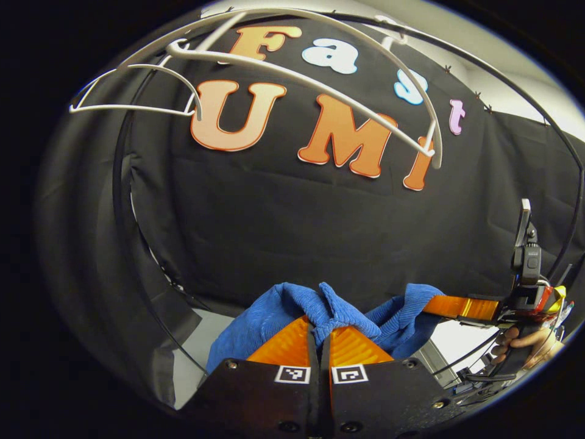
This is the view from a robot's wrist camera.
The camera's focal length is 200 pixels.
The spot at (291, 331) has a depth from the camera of 10.6 centimetres.
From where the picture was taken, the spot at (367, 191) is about 70.1 centimetres away.
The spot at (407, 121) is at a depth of 59.5 centimetres.
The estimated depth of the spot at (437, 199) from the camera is 71.8 centimetres.
